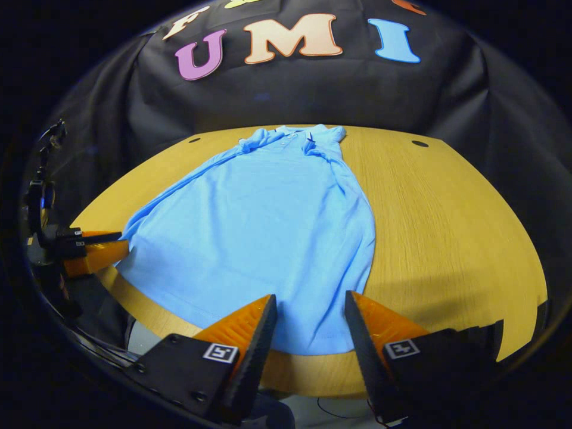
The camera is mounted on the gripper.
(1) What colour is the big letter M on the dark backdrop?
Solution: Pale orange or peach
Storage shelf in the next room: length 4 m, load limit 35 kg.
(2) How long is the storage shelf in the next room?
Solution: 4 m
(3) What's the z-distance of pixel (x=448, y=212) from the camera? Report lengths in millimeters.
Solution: 200
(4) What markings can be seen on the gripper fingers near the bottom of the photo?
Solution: Each has a small square black-and-white tag, a bit like a printed code.
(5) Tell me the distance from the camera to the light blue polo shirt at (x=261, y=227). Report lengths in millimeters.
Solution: 230
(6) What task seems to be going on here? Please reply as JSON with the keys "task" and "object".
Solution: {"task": "folding or smoothing out a garment", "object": "light blue garment"}
